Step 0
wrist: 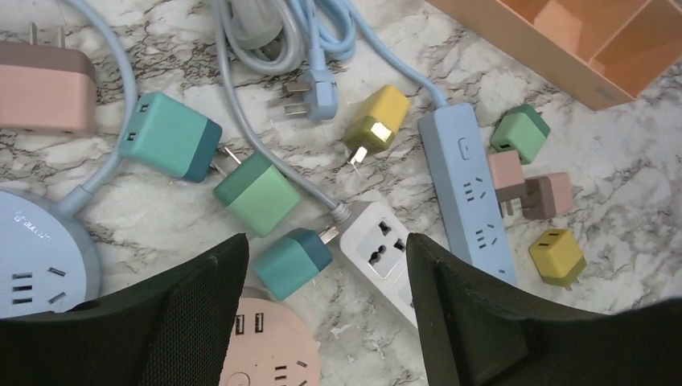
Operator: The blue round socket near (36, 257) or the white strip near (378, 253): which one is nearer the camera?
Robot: The blue round socket
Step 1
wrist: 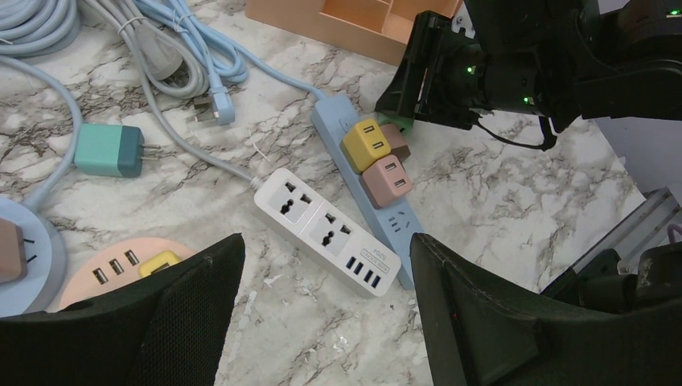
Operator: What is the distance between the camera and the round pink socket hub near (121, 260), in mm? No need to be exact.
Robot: 270 mm
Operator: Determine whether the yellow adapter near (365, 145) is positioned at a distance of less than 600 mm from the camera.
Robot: Yes
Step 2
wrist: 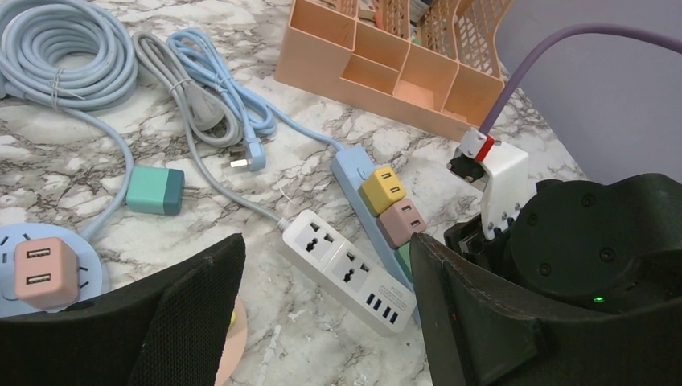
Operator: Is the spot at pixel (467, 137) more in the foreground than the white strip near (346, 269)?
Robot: Yes
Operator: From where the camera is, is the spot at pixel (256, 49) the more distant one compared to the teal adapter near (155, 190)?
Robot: Yes
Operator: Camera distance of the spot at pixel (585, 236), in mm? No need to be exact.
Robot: 159 mm
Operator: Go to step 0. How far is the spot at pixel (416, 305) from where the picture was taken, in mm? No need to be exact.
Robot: 131 mm
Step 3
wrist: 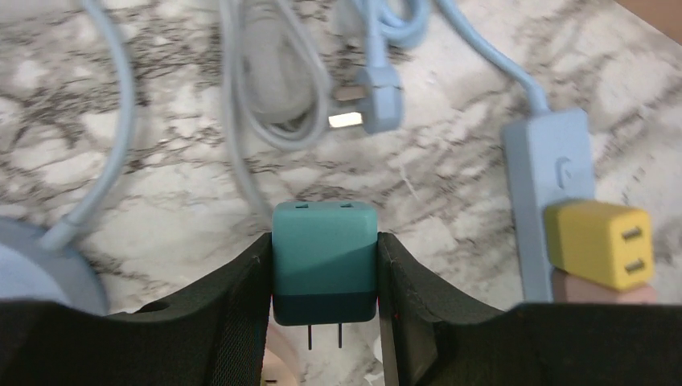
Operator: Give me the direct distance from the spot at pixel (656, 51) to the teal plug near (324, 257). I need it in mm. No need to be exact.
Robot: 294 mm
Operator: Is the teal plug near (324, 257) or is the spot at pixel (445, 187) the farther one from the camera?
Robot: The spot at pixel (445, 187)
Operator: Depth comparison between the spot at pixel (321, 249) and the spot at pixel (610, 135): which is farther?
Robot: The spot at pixel (610, 135)
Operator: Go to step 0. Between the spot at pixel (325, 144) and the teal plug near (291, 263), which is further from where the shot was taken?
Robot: The spot at pixel (325, 144)
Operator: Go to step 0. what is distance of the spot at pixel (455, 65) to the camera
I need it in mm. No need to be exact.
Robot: 331 mm
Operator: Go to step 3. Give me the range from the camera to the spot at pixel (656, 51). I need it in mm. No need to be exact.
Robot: 252 mm
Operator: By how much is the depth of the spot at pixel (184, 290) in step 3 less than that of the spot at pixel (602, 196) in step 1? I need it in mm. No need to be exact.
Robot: 466 mm
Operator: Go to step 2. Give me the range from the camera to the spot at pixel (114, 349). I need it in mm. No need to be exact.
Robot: 63 mm
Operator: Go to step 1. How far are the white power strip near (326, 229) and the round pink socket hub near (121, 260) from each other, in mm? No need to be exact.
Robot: 171 mm
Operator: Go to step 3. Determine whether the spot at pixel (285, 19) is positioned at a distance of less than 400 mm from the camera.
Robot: Yes
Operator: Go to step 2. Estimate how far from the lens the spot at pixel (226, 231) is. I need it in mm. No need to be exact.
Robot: 362 mm
